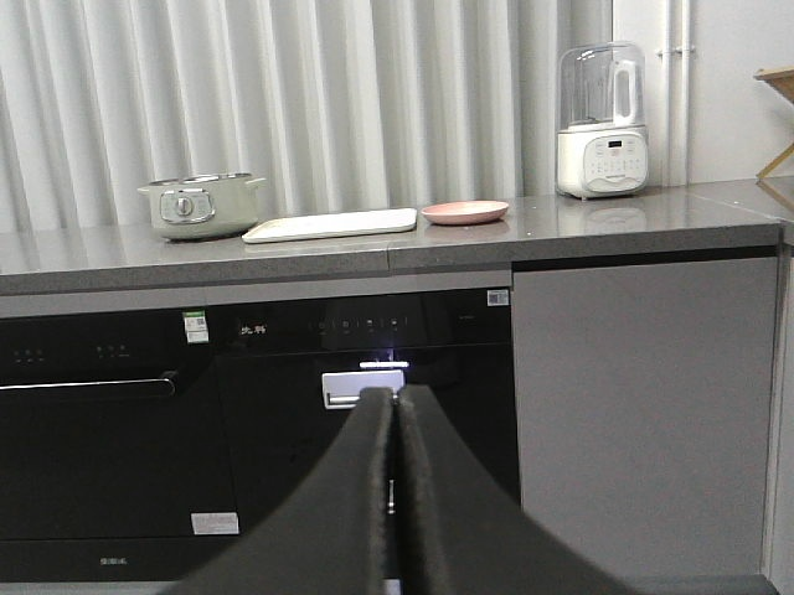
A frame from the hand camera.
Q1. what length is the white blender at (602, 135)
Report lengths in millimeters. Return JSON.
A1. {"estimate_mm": 358}

